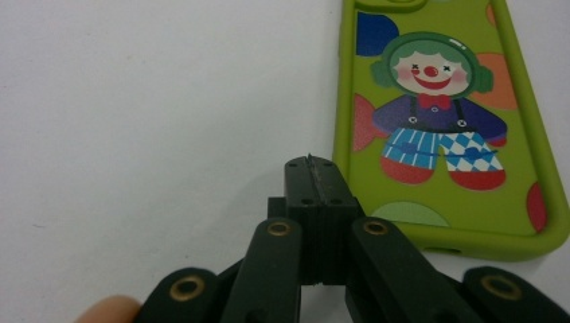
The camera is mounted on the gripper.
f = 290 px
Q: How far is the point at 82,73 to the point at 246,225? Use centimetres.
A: My estimate is 13 cm.
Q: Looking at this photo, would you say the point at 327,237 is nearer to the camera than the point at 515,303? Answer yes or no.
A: no
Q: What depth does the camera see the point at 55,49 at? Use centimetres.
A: Close to 17 cm.
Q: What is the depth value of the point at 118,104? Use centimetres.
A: Its depth is about 14 cm.
